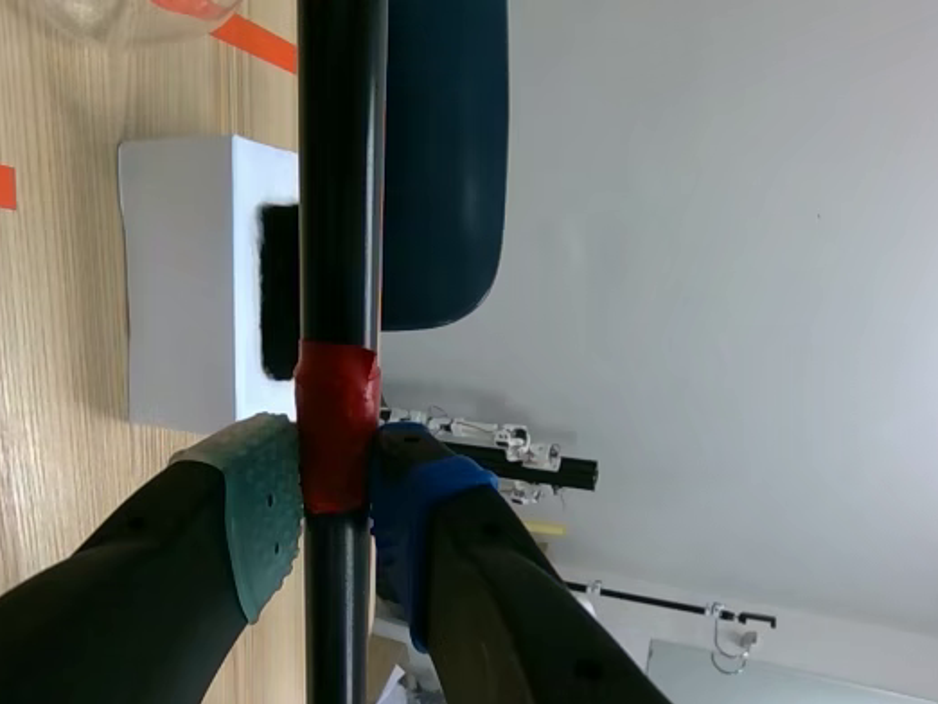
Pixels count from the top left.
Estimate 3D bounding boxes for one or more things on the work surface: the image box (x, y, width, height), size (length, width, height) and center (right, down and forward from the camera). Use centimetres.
white box: [119, 136, 179, 299]; [15.1, 4.7, 7.8]; [-14.6, -3.6, 38.4] cm

